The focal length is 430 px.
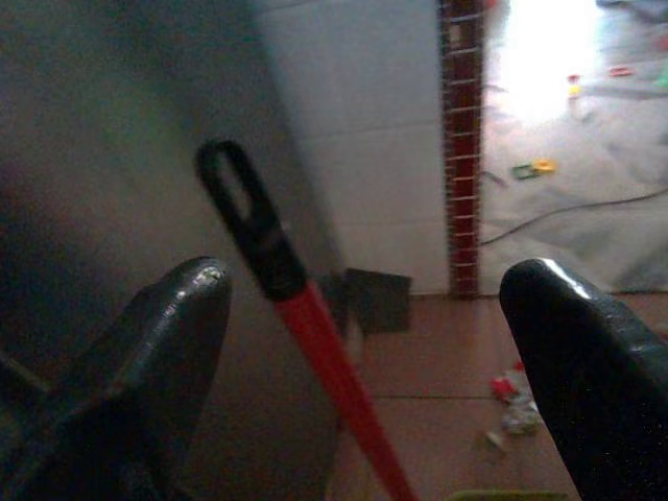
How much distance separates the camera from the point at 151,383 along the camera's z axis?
0.201 feet

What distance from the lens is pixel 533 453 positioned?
0.802 meters

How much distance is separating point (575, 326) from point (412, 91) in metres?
0.741

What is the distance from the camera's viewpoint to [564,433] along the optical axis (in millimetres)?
76

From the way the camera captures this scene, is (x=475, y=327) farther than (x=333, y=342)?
Yes

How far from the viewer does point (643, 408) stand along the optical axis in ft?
0.191

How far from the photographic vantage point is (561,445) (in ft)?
0.254

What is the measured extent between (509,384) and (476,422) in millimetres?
106

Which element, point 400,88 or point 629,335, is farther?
point 400,88

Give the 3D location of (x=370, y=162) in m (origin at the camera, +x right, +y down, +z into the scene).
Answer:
(0.065, -0.171, 0.867)

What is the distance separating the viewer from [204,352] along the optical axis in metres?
0.082

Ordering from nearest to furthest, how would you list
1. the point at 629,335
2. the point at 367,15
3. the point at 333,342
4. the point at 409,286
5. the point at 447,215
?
the point at 629,335, the point at 333,342, the point at 367,15, the point at 447,215, the point at 409,286

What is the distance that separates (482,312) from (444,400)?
0.824 ft

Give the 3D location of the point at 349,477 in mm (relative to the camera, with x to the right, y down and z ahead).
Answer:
(22, 458, 839)

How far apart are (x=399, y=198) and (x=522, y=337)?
84.0cm

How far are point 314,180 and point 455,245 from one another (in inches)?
13.88

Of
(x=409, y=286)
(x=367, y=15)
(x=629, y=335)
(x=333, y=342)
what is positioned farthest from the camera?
(x=409, y=286)

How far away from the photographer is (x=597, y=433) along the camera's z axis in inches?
2.64

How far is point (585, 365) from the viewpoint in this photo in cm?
7.0

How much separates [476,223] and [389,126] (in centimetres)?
29.2

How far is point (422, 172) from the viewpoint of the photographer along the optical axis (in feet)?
2.838

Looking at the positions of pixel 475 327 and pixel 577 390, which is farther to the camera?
pixel 475 327

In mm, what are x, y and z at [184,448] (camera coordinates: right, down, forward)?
(-27, 35, 74)
